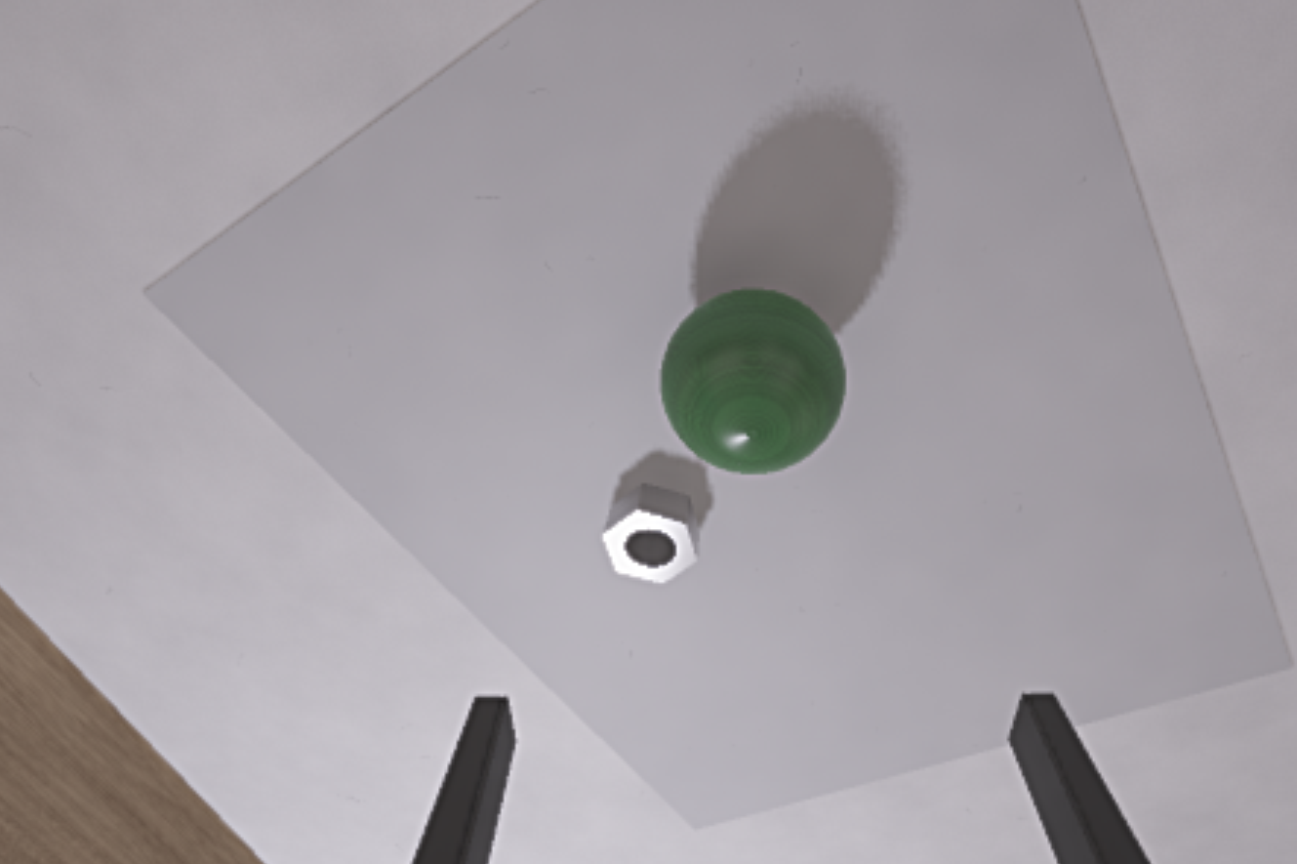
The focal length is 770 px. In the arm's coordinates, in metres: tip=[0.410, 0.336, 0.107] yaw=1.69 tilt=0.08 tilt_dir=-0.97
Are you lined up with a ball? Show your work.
Ball: pixel (753, 382)
Spot straight below the gripper: (761, 369)
Offset right in the image ≈ -0.001 m
Offset up in the image ≈ -0.003 m
Image right, in the arm's axes = (cos(yaw), sin(yaw)) = (cos(1.69), sin(1.69)) = (-0.119, 0.993)
Image up, in the arm's axes = (-sin(yaw), cos(yaw)) = (-0.993, -0.119)
Move = offset right × image right + offset up × image up = -0.001 × (-0.119, 0.993) + (-0.003) × (-0.993, -0.119) = (0.003, -0.001) m
Target = tip + move = (0.410, 0.336) + (0.003, -0.001) = (0.413, 0.335) m
Length of the move = √(0.003² + (-0.001)²) = 0.003 m
Lined up (within 0.02 m)? 0.003 < 0.02, so yes
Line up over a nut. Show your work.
Nut: pixel (651, 549)
Spot straight below the gripper: (761, 369)
Offset right in the image ≈ -0.039 m
Offset up in the image ≈ -0.108 m
Image right, in the arm's axes = (cos(yaw), sin(yaw)) = (cos(1.69), sin(1.69)) = (-0.119, 0.993)
Image up, in the arm's axes = (-sin(yaw), cos(yaw)) = (-0.993, -0.119)
Move = offset right × image right + offset up × image up = -0.039 × (-0.119, 0.993) + (-0.108) × (-0.993, -0.119) = (0.112, -0.026) m
Target = tip + move = (0.410, 0.336) + (0.112, -0.026) = (0.522, 0.310) m
Length of the move = √(0.112² + (-0.026)²) = 0.115 m
Already lined up (within 0.02 m)? 0.115 ≥ 0.02, so no
